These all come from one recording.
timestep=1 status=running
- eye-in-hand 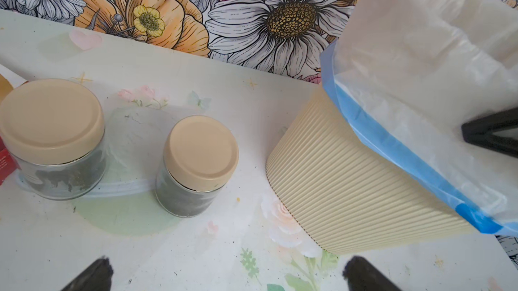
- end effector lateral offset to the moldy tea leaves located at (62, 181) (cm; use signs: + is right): -17.4
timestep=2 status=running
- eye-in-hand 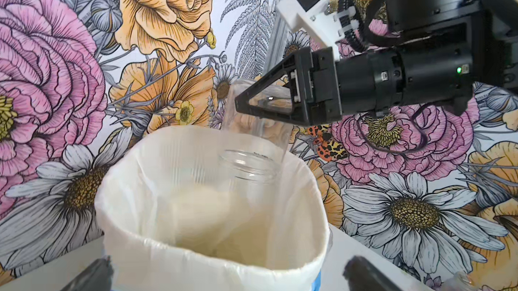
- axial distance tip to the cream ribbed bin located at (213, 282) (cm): 6.4
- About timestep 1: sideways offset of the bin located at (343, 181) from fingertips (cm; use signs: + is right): 13.1
